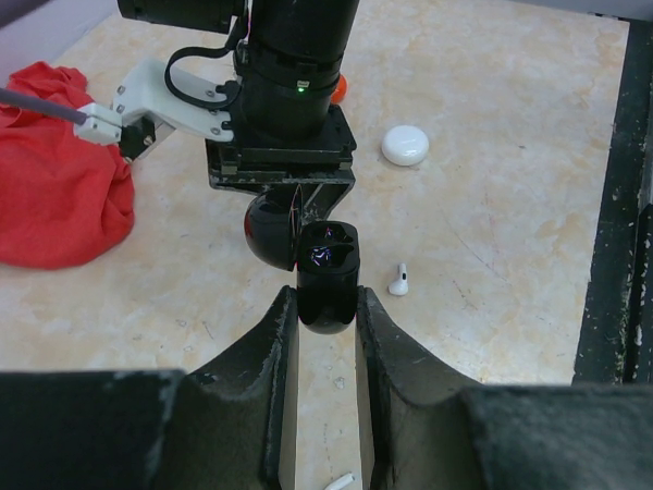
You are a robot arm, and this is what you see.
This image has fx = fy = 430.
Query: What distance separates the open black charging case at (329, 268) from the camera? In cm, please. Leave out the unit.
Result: 13
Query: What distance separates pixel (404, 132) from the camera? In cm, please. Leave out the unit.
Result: 45
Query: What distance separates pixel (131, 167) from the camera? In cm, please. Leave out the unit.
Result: 47
